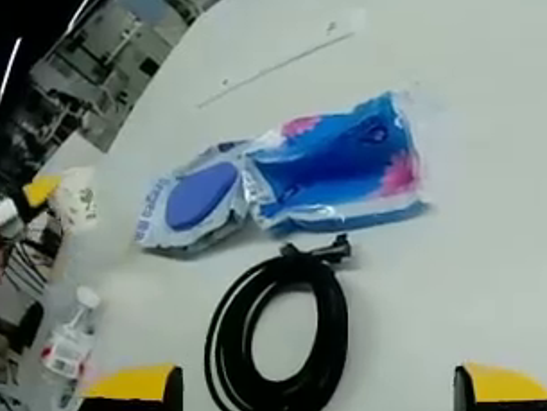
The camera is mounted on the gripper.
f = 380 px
Depth estimate for the packet near column 287, row 176, please.
Answer:
roughly 284 mm
Camera-wise, the point at column 280, row 148 or the point at column 153, row 8, which is closer?
Answer:
the point at column 280, row 148
From this vantage point, how far off is the point at column 225, row 31?
Answer:
roughly 772 mm
What's the camera's distance to the point at column 196, row 329?
Answer:
roughly 297 mm
Depth check: is the point at column 379, row 49 in front of the point at column 108, row 273 from the camera's point of view? (yes/no)
Answer:
yes
Could you tell me how far apart the packet near column 287, row 176 and the point at column 108, row 273 really are?
Answer:
roughly 343 mm
